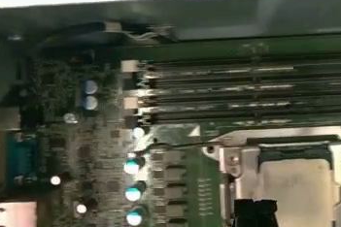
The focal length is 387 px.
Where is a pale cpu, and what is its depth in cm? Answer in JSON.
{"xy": [306, 188], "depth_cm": 21.4}
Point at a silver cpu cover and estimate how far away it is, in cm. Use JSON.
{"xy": [228, 172], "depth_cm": 22.0}
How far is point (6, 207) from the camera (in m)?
0.196
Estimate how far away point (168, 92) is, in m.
0.223
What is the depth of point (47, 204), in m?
0.210
